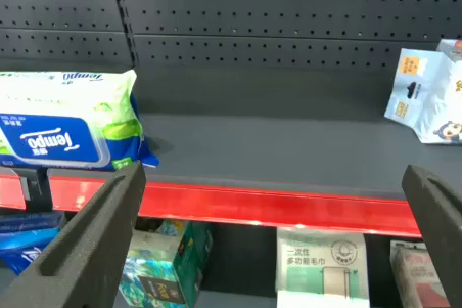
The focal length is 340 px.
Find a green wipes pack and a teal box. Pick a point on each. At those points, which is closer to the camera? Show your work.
Green wipes pack: pixel (52, 118), depth ≈ 34.0 cm
Teal box: pixel (171, 246), depth ≈ 56.6 cm
Depths: 34.0 < 56.6
Answer: green wipes pack
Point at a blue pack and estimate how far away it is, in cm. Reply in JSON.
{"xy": [18, 234], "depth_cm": 66.0}
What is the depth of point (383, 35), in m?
0.528
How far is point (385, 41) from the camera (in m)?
0.533
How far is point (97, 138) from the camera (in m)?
0.353
